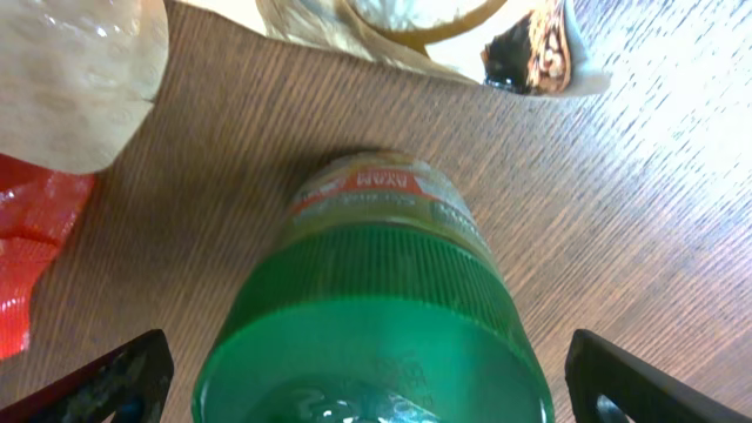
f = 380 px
**In the camera's view, which way would the green jar at (371, 336) need to slide to line up with the beige snack packet at (505, 45): left or right?**
Right.

**Turning the picture 90 degrees clockwise into portrait, which half would hold the beige snack packet at (505, 45), the top or bottom?**
Bottom.

**Moving straight from the camera at a steady speed, which of the green jar at (371, 336) or the beige snack packet at (505, 45) would be reached later?**
The beige snack packet.

